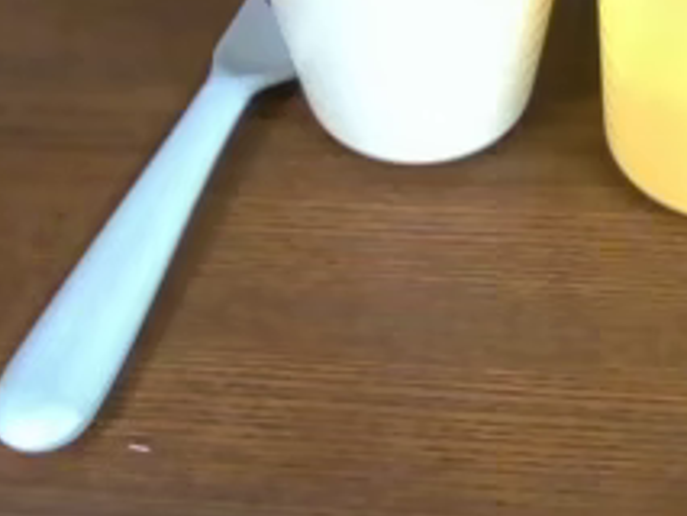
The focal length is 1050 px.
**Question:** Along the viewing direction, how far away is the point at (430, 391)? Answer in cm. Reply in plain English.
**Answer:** Looking through the camera, the point at (430, 391) is about 22.1 cm away.

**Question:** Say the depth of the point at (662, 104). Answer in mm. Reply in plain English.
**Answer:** Along the camera's viewing axis, the point at (662, 104) is 212 mm out.

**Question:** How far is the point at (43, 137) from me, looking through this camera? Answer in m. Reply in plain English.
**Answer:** From the lens, the point at (43, 137) is about 0.279 m away.

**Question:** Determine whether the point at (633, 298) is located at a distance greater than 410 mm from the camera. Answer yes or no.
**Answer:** No

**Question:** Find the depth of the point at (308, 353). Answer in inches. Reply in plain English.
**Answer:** The z-distance from the camera to the point at (308, 353) is 9.1 in.

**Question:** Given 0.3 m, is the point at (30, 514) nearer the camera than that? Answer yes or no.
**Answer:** Yes

